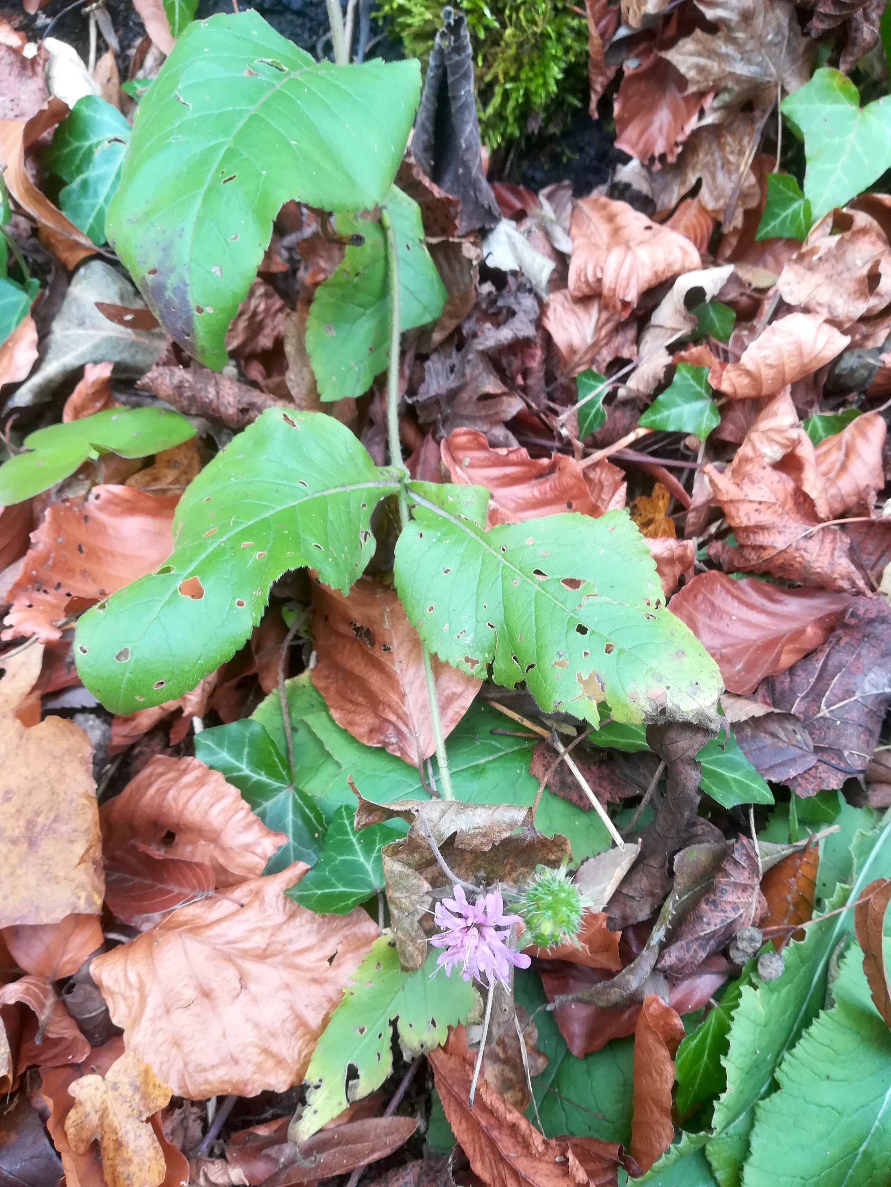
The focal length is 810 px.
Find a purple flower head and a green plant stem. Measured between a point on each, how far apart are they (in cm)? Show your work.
Purple flower head: pixel (477, 937), depth ≈ 21.3 cm
Green plant stem: pixel (404, 500), depth ≈ 28.2 cm
Difference in the image plane ≈ 12.5 cm
Depth difference = 28.2 - 21.3 = 6.9 cm
Straight-line distance = √(difference in the image plane² + depth difference²) = √(12.5² + 6.9²) = 14.3 cm
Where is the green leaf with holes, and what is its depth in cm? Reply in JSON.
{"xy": [245, 162], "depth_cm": 22.9}
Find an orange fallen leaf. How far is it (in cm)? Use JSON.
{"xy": [233, 988], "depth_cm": 24.7}
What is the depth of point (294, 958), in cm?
25.1
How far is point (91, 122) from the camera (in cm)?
32.1
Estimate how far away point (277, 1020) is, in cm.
24.3
